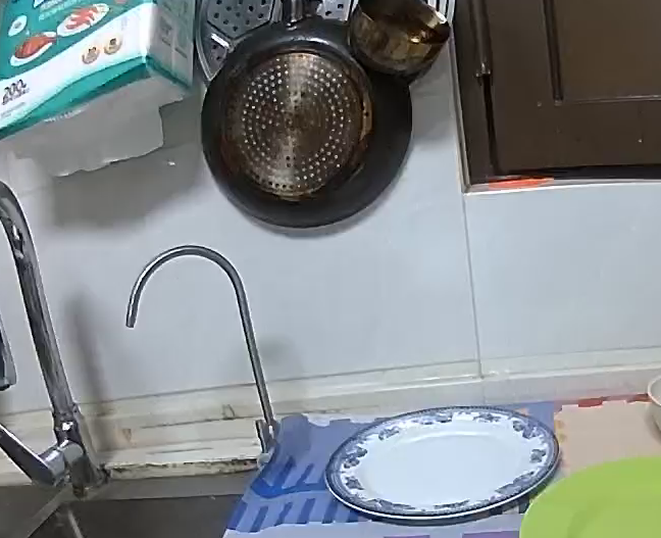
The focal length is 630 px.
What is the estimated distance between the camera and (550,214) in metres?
0.626

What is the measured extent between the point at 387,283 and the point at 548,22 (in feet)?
1.140

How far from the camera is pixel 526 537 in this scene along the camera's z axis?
1.264ft

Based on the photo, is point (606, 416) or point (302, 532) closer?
point (302, 532)

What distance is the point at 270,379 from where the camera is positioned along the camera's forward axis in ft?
2.409

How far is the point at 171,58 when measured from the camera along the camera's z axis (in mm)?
616

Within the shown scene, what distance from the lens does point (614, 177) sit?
622 millimetres

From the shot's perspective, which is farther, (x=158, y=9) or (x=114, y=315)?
(x=114, y=315)

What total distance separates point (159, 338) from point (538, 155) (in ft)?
1.622

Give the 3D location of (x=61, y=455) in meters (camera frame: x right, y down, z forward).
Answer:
(-0.326, 0.195, 0.671)

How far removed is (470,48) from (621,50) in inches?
6.66

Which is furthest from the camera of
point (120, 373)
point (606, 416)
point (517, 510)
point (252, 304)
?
point (120, 373)

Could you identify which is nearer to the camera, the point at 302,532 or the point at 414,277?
the point at 302,532

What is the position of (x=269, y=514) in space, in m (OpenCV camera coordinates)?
(-0.061, 0.216, 0.537)

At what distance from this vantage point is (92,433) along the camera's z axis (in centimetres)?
79.9

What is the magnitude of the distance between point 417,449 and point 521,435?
10.6cm

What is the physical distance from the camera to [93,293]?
775 mm

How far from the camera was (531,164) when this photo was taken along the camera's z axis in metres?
0.675

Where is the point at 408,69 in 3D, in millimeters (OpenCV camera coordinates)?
(66, -195, 588)

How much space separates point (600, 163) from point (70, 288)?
659 mm

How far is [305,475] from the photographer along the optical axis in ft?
1.974

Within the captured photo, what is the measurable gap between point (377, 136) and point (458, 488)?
34.8 cm

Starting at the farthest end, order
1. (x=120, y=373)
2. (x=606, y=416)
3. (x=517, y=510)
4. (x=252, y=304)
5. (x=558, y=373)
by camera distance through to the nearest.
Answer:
(x=120, y=373), (x=252, y=304), (x=558, y=373), (x=606, y=416), (x=517, y=510)
